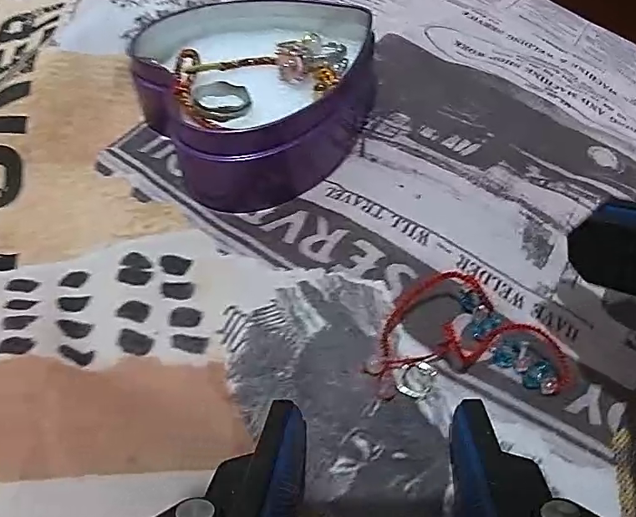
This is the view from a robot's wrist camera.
Input: Measure the surface at x=423, y=183 to the surface at x=549, y=481, straight line. (in cm) A rough figure will do.
Output: 11
Input: I'd like the distance from the camera to the surface at x=102, y=411. (in cm) A rough figure will do.
Output: 12
Input: What's the length of the vector from the surface at x=159, y=432 to the surface at x=375, y=245, in cm? A rough figure will do.
Output: 9
Input: So is the surface at x=423, y=183 further from the camera than 10 cm, would you say?
Output: yes
Input: how far away is the surface at x=375, y=245 from the camera in this shot
(in cm) A rough figure will do.
Output: 16
Input: Quick check: how far is the surface at x=301, y=332 from the surface at x=542, y=181, in cm? A rough figure will do.
Output: 11
